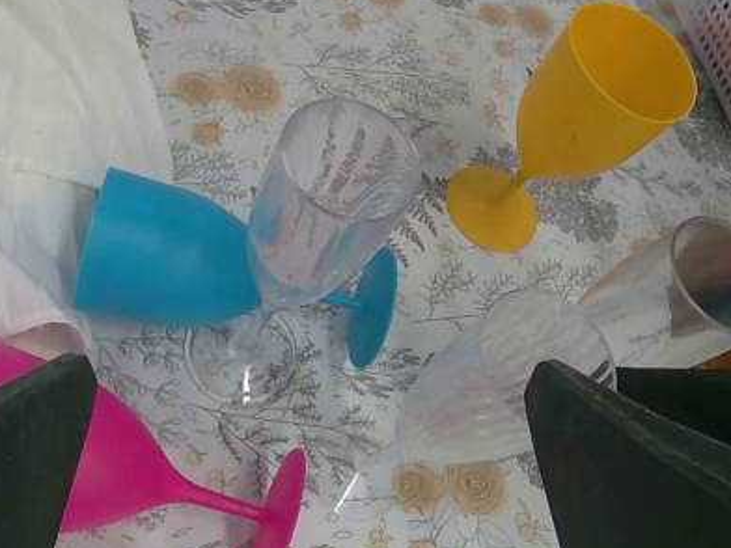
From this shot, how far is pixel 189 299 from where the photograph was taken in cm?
37.9

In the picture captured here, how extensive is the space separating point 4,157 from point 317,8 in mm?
288

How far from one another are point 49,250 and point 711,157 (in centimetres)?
56.1

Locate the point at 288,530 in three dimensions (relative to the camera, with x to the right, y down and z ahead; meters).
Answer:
(-0.036, 0.119, 0.332)

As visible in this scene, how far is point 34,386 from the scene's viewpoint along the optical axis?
0.119 meters

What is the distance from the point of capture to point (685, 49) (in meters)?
0.722

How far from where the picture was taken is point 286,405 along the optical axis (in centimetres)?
42.9

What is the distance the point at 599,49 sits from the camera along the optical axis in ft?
1.478

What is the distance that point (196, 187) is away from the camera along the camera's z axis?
0.473m

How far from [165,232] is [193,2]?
255 millimetres

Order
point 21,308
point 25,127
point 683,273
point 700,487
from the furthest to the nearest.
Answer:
point 25,127 → point 21,308 → point 683,273 → point 700,487

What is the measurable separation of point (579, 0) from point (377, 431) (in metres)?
0.482

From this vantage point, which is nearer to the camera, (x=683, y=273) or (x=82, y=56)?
(x=683, y=273)

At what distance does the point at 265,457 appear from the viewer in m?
0.412

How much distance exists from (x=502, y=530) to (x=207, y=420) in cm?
19.0

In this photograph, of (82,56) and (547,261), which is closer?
(82,56)

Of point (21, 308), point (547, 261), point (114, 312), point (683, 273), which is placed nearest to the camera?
point (683, 273)

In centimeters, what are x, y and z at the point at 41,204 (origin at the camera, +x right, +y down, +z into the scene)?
(-18.7, -4.0, 40.7)

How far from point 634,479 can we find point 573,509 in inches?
1.02

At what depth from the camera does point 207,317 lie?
39.5 centimetres

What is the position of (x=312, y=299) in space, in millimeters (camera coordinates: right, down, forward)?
(-23, 11, 309)

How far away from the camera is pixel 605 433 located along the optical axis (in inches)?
4.43
